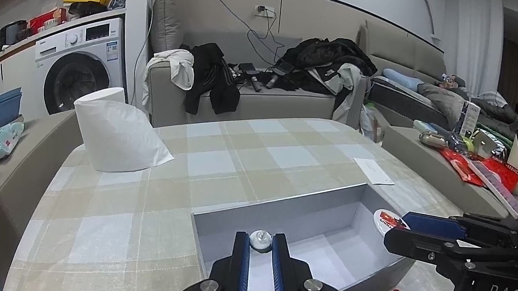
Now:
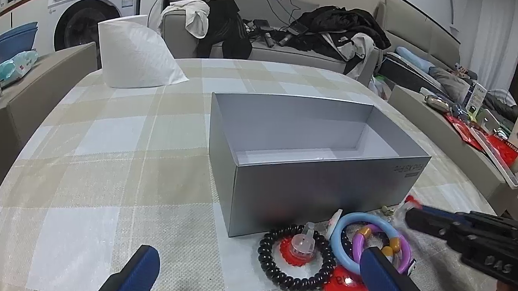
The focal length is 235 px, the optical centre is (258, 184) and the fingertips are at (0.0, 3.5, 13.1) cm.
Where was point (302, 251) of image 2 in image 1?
out of view
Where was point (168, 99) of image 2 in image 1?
[154, 189]
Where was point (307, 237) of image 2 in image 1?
out of view
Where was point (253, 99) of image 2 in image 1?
[234, 213]
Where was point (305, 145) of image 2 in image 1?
[298, 237]
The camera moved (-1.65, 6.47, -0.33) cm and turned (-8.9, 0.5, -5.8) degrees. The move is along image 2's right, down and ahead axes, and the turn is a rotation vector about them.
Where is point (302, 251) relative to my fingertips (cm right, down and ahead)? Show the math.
Same point in image 1: out of view, so can't triangulate
Estimated depth ≈ 14.5 cm
Right of the camera ≈ 2.8 cm
Down from the camera ≈ 4.3 cm
Offset = (right, down, depth) - fingertips = (2.8, 4.3, 14.5) - (0.0, 3.5, 13.1) = (2.8, 0.8, 1.4) cm
Between the fingers? maybe
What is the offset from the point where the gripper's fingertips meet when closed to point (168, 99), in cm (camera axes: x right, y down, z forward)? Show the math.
Same point in image 1: (154, 189)
Lens distortion: too large to triangulate
Estimated depth ≈ 30.1 cm
Right of the camera ≈ -12.7 cm
Down from the camera ≈ -12.0 cm
Offset = (right, down, depth) - fingertips = (-12.7, -12.0, 30.1) - (0.0, 3.5, 13.1) = (-12.7, -15.5, 17.0) cm
Between the fingers? no
